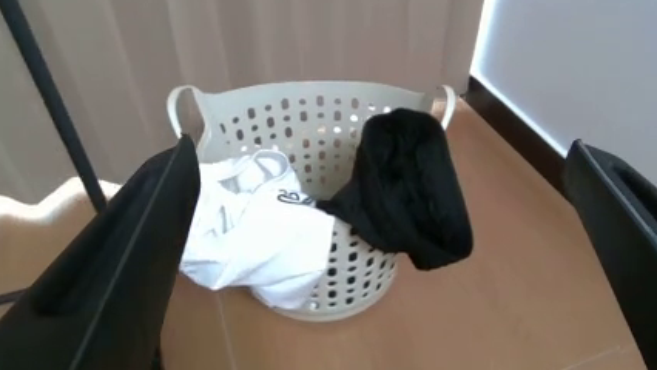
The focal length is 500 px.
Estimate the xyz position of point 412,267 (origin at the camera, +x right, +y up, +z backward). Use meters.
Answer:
(0.171, -0.167, -1.003)

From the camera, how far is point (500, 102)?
1336mm

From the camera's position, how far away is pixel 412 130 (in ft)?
2.368

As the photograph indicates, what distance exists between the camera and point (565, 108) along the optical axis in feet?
3.753

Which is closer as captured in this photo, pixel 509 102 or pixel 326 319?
pixel 326 319

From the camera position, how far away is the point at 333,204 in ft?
2.305

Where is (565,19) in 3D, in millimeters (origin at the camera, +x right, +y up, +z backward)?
(522, 365, -1072)

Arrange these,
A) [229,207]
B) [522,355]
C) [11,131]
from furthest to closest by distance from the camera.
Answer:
[11,131] → [522,355] → [229,207]

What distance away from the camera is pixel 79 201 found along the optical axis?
46.03 inches

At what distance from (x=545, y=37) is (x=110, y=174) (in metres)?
1.077

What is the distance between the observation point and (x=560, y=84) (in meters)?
1.139

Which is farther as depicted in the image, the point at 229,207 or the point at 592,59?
the point at 592,59

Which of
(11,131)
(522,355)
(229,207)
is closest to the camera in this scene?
(229,207)

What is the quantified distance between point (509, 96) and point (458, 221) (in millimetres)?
806

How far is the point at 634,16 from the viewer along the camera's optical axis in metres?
0.911

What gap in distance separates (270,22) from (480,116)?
644 millimetres

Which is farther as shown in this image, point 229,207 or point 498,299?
point 498,299

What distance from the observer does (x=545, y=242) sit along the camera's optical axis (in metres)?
1.048

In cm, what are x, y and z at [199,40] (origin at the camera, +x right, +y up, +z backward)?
(-27.9, 31.5, -109.5)

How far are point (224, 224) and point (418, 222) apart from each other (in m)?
0.260

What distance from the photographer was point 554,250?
1.033 m

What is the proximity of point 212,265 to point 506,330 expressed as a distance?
0.556m

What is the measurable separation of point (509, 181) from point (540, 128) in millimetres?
173
